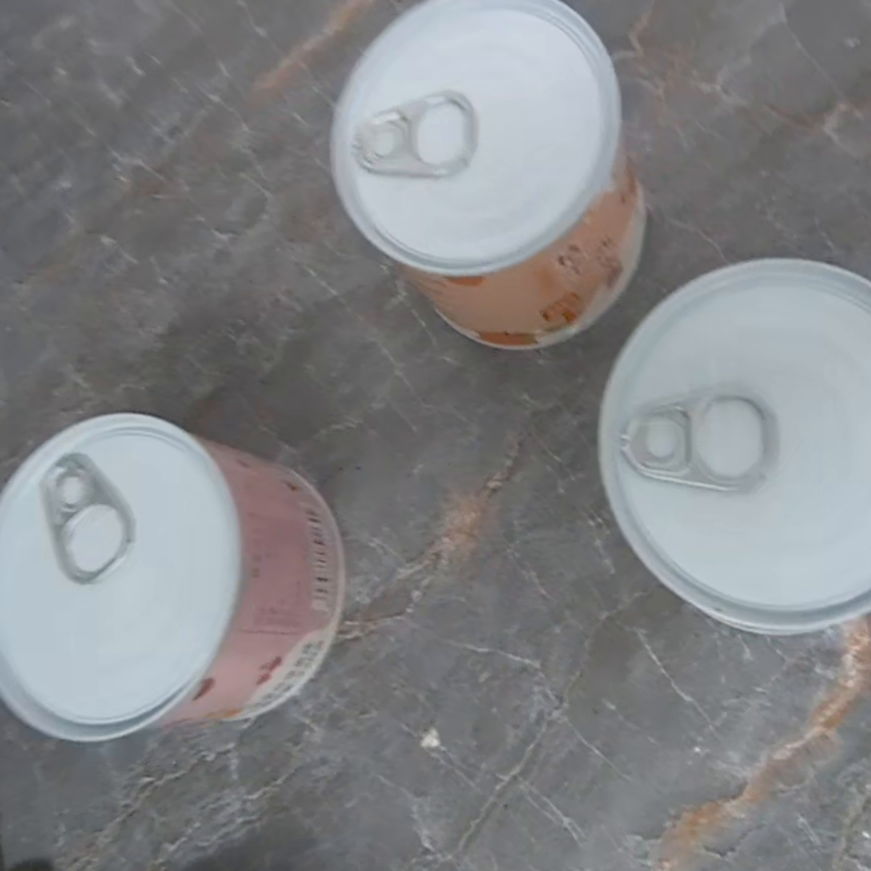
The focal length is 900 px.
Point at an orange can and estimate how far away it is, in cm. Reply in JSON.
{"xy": [476, 126], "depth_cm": 23.1}
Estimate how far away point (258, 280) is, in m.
0.31
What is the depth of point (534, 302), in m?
0.24
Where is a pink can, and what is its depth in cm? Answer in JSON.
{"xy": [156, 559], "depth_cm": 22.4}
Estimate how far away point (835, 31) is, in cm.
27.7
